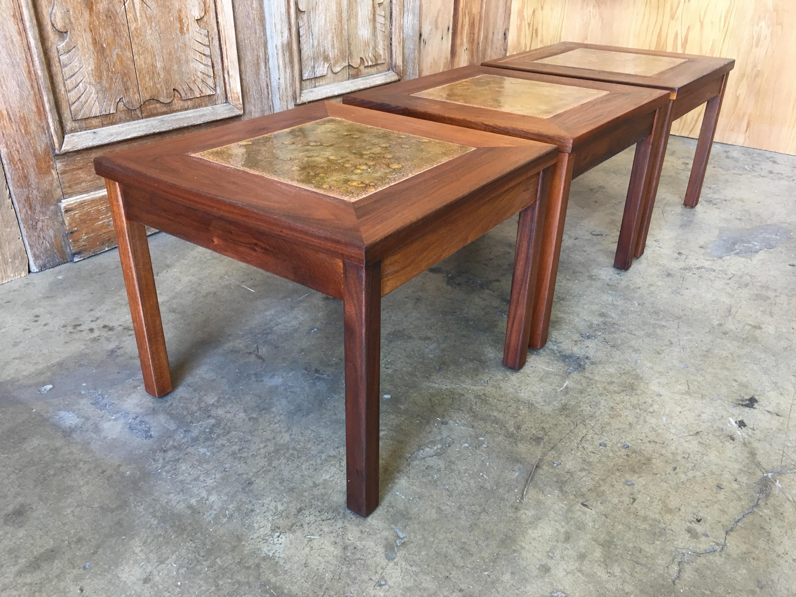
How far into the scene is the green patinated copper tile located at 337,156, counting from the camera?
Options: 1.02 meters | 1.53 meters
1.53 meters

